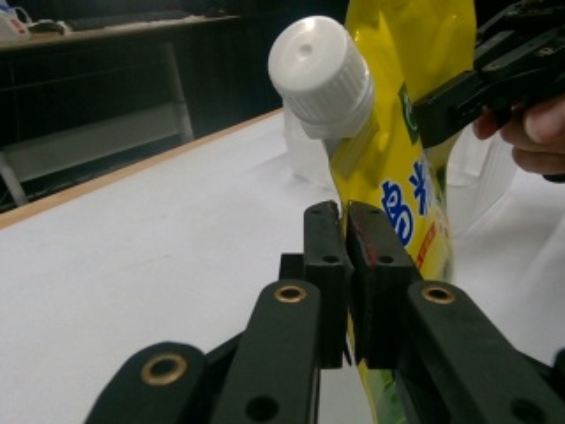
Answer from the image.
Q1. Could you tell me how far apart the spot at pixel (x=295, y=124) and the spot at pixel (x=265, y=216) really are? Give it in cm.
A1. 10.9

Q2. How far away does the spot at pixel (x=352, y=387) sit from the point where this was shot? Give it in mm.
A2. 220

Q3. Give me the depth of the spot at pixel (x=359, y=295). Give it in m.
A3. 0.081

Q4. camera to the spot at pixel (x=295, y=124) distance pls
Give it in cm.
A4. 41.8

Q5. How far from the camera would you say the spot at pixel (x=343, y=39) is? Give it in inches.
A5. 3.8

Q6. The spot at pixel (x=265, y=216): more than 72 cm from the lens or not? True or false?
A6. False

